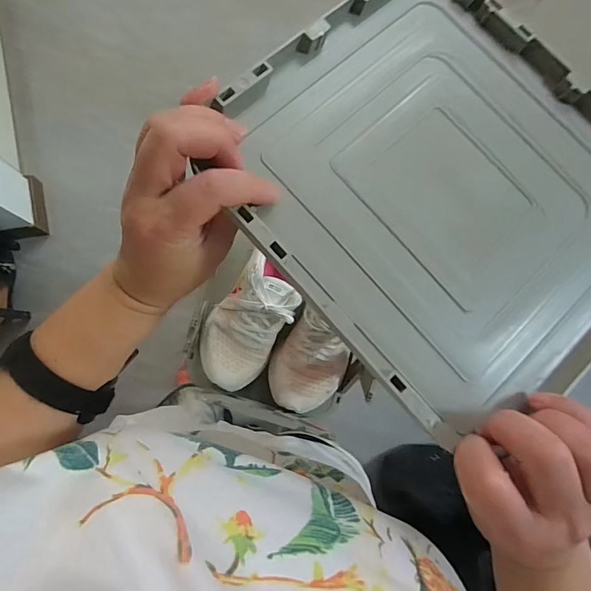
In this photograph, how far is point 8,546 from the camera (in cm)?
16.0

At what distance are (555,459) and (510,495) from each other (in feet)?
0.086

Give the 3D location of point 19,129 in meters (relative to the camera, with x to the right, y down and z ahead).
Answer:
(-0.836, -0.493, 1.214)

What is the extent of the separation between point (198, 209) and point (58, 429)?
18.4 cm

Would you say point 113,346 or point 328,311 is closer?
point 328,311

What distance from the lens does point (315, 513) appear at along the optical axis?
23.1 centimetres

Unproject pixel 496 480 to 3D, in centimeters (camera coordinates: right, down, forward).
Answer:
(9.4, 9.1, 21.3)

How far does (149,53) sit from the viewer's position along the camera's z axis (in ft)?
4.858

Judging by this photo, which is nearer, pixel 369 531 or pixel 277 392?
pixel 369 531

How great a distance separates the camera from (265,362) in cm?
59.9

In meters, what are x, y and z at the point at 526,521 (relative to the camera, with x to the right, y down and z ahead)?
(0.107, 0.109, 0.211)

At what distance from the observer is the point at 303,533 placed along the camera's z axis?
212mm

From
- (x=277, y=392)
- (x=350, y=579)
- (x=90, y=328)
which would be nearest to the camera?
(x=350, y=579)

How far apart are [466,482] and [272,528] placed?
0.100 meters

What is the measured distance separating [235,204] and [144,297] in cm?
9.2

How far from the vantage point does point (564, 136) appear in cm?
30.4

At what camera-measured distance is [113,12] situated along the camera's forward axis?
4.621 feet

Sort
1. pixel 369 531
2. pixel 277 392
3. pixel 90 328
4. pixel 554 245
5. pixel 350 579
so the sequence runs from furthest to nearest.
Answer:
pixel 277 392 > pixel 554 245 > pixel 90 328 > pixel 369 531 > pixel 350 579

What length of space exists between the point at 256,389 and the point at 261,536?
401 mm

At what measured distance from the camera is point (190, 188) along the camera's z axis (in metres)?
0.211

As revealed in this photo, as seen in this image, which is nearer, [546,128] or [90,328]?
[90,328]

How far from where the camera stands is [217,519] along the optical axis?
0.202 metres

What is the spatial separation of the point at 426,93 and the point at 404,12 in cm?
6.2
